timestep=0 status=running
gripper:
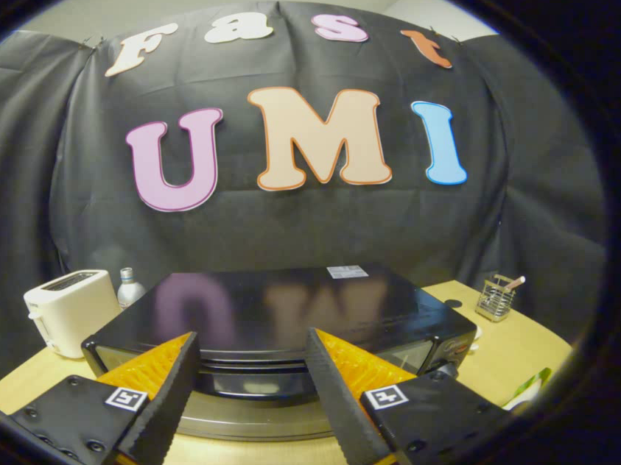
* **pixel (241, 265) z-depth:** 59.1 cm
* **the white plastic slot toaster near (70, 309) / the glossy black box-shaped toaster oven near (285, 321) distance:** 40.1 cm
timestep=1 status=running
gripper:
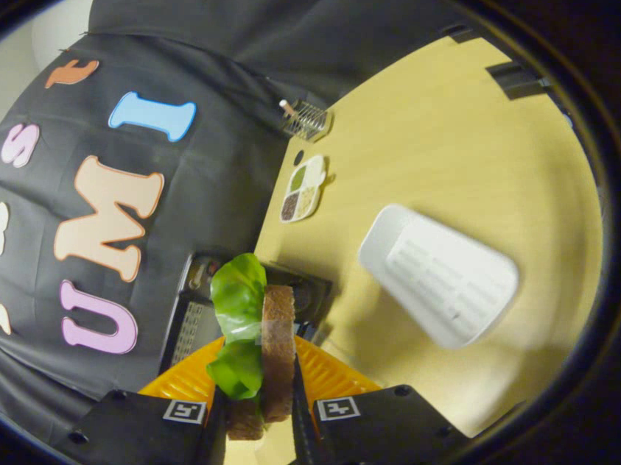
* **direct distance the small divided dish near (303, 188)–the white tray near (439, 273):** 39.0 cm
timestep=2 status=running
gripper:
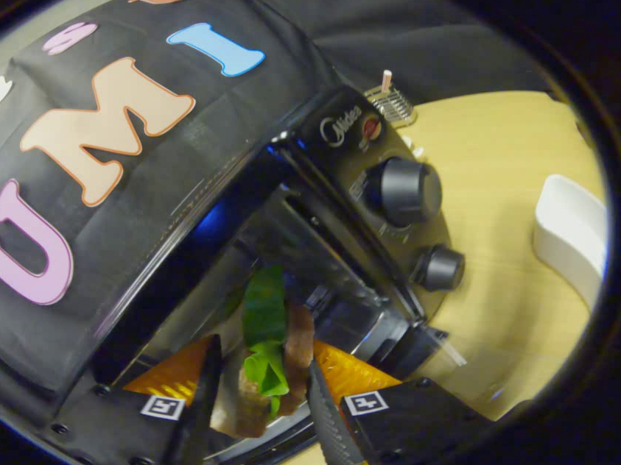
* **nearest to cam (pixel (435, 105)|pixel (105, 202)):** pixel (105, 202)
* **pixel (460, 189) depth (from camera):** 25.9 cm
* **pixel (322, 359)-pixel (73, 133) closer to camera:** pixel (322, 359)
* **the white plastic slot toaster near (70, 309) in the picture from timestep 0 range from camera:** 24.0 cm
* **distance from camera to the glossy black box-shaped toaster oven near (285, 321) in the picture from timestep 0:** 18.4 cm
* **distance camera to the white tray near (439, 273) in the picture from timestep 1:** 18.8 cm
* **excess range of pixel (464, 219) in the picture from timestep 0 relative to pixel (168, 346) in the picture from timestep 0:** 56.6 cm
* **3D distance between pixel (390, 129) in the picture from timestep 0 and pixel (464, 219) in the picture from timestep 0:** 39.3 cm
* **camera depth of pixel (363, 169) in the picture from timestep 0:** 59.4 cm
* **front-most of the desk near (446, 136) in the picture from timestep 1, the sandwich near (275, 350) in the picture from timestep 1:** the sandwich
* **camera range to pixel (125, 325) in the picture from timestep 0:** 14.4 cm
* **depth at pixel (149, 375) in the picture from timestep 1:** 55.8 cm
